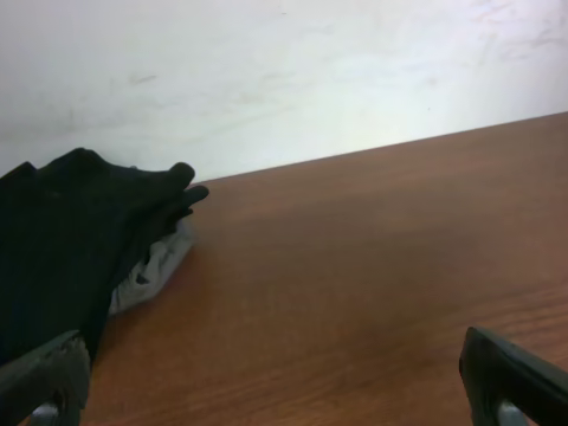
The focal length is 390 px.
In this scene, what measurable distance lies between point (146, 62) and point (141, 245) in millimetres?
294

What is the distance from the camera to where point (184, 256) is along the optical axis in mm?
433

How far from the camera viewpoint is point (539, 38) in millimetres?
638

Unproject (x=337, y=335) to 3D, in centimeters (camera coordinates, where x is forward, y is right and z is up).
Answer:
(32.0, 4.5, -10.2)

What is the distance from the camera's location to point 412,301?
345 millimetres

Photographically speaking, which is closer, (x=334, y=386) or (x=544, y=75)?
(x=334, y=386)

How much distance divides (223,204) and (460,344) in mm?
355

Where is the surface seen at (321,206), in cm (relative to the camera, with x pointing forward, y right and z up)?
(51.1, 4.9, 0.8)

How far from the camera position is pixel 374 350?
0.302m

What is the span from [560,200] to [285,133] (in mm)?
379

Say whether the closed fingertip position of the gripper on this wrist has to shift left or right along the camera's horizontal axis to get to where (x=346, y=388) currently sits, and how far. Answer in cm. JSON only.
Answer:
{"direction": "right", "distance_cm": 4.7}

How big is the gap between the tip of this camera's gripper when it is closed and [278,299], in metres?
0.274

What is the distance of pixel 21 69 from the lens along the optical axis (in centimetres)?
49.0

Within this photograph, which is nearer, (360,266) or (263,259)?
(360,266)

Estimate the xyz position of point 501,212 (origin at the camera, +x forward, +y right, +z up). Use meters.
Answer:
(0.454, 0.256, 0.001)

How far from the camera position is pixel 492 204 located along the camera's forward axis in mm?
472

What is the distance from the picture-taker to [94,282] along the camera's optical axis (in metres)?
0.315

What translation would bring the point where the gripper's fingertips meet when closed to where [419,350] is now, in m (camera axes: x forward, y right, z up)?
(0.203, 0.108, -0.073)

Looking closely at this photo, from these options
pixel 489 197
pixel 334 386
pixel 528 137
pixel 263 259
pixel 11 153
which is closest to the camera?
pixel 334 386

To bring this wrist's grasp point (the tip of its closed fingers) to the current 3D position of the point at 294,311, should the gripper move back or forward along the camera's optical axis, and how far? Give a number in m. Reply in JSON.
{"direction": "forward", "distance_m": 0.254}

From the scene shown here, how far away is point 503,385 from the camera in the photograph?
0.079 metres

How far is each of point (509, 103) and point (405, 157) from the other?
0.796 feet

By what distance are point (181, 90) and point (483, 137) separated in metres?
0.497

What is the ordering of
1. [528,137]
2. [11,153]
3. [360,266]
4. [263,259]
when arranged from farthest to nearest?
1. [528,137]
2. [11,153]
3. [263,259]
4. [360,266]

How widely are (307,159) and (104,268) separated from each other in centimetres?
39.9

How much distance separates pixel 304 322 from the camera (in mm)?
336

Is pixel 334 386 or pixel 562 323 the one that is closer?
pixel 334 386
